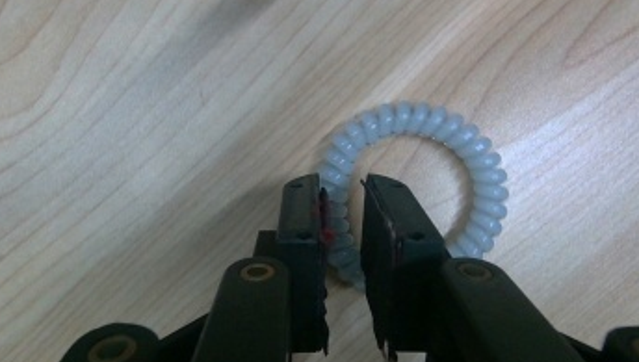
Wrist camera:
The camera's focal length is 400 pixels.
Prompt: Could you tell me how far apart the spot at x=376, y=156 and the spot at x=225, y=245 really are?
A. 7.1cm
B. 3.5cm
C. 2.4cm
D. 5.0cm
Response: D.

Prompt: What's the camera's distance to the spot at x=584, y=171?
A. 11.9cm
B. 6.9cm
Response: A.

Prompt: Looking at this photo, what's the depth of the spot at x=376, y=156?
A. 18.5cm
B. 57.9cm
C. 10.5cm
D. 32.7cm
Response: C.

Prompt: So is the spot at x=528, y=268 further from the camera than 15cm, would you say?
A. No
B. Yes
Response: A.

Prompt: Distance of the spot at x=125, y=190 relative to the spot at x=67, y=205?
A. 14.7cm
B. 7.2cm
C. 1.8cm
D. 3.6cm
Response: C.

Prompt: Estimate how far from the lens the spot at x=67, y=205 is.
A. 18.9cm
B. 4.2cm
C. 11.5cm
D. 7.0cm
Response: C.

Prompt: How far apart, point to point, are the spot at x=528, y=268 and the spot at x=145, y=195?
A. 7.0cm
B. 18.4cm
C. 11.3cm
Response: C.

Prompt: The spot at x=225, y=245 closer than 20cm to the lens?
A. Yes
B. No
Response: A.

